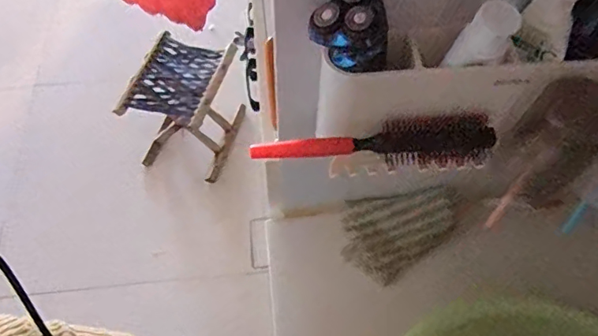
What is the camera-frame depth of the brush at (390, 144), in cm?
43.6
